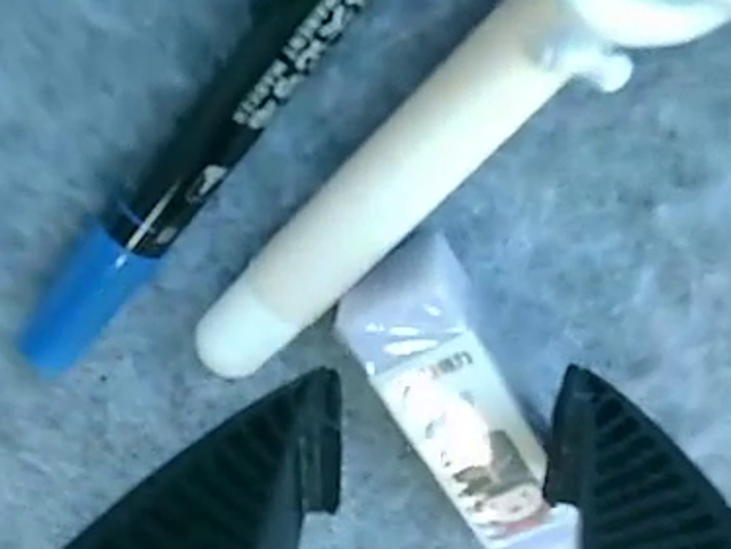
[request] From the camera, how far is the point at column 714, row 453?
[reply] 0.136 m.
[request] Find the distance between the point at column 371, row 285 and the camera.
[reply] 0.117 m.
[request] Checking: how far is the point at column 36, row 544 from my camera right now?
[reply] 0.156 m.
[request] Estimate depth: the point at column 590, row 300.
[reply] 0.125 m.
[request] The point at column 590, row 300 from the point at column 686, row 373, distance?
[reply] 0.019 m.
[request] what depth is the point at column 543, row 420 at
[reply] 0.131 m.
